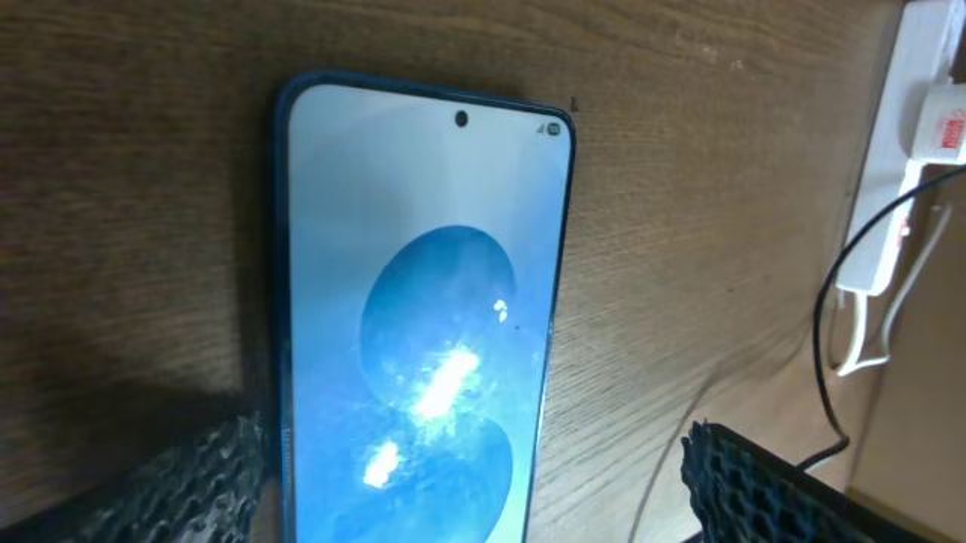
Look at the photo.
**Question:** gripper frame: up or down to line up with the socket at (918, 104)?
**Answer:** Up.

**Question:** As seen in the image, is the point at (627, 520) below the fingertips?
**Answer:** Yes.

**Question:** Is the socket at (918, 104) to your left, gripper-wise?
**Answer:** no

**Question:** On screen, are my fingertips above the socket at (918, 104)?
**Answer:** No.

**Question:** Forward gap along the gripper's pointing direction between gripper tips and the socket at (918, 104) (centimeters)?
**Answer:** 27.5 cm forward.

